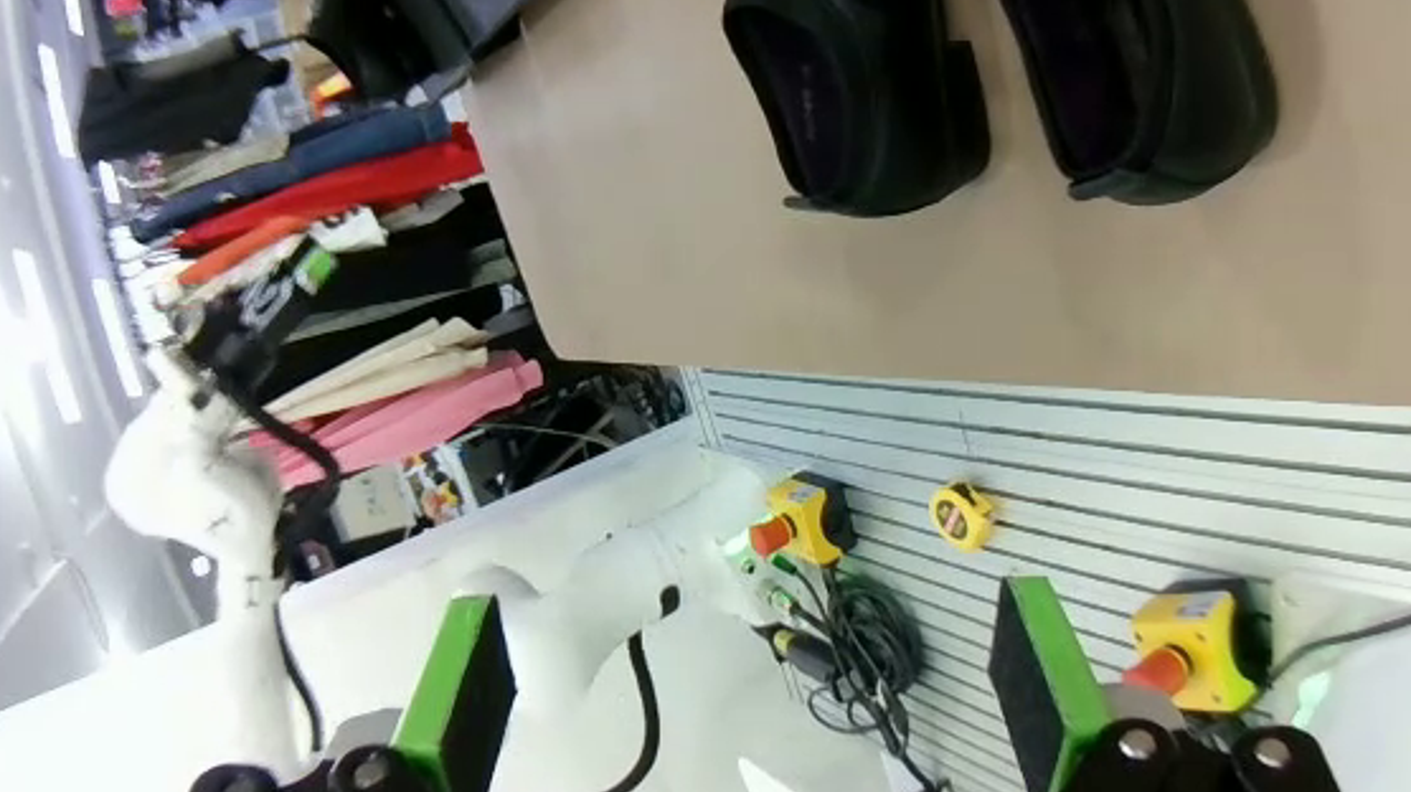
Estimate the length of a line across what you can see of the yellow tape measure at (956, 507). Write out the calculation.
Real size ≈ 5.8 cm
Endpoints: (938, 489), (985, 536)
Apparent size = √((985 − 938)² + (536 − 489)²) = 66 px
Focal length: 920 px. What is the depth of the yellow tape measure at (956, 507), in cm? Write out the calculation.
Distance from the camera = focal length × real size ÷ apparent size = 920 × 5.8 ÷ 66 = 80.8 cm
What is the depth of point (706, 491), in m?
1.108
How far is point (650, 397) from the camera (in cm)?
363.3
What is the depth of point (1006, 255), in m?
0.467
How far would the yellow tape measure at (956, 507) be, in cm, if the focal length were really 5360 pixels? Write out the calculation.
Distance from the camera = focal length × real size ÷ apparent size = 5360 × 5.8 ÷ 66 = 471.0 cm
